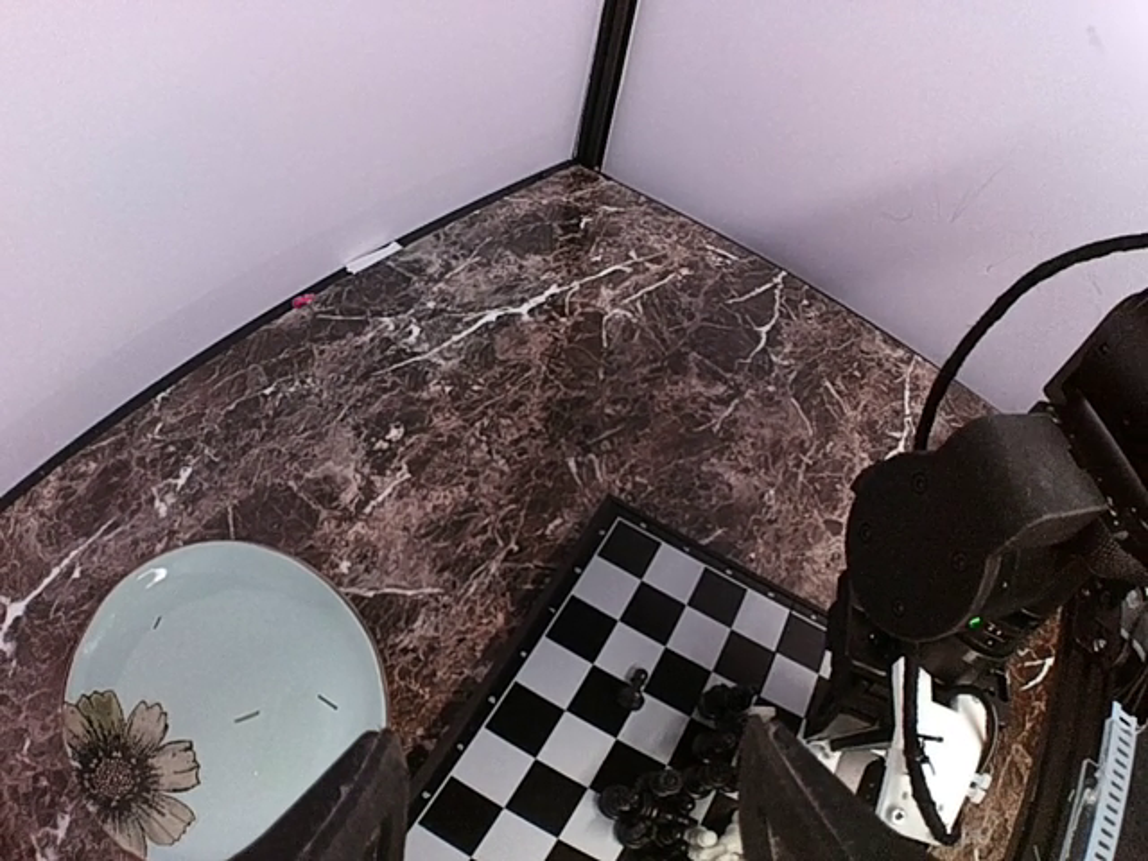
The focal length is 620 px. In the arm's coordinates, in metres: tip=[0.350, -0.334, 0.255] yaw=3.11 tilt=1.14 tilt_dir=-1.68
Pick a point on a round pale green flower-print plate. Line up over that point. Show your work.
Round pale green flower-print plate: at (225, 677)
Where the gripper would land: (501, 837)
Offset right in the picture: about -0.159 m
Offset up in the picture: about 0.070 m
Picture right, in the arm's axes = (cos(yaw), sin(yaw)) = (cos(3.11), sin(3.11)) = (-1.000, 0.032)
Picture up, in the arm's axes = (-sin(yaw), cos(yaw)) = (-0.032, -1.000)
Move = offset right * picture right + offset up * picture up = -0.159 * (-1.000, 0.032) + 0.070 * (-0.032, -1.000) = (0.157, -0.075) m
Target = tip + move = (0.350, -0.334) + (0.157, -0.075) = (0.507, -0.409) m
Length of the move = sqrt(0.157^2 + (-0.075)^2) = 0.174 m
Lined up to begin with (within 0.02 m)? 0.174 >= 0.02, so no
